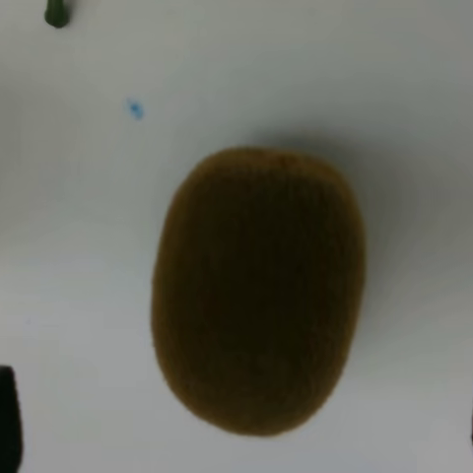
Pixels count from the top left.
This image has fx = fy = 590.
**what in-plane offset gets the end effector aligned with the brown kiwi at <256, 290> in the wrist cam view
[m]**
0.002 m to the right; 0.011 m up

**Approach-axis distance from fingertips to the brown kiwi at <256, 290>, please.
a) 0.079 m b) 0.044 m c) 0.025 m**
c)

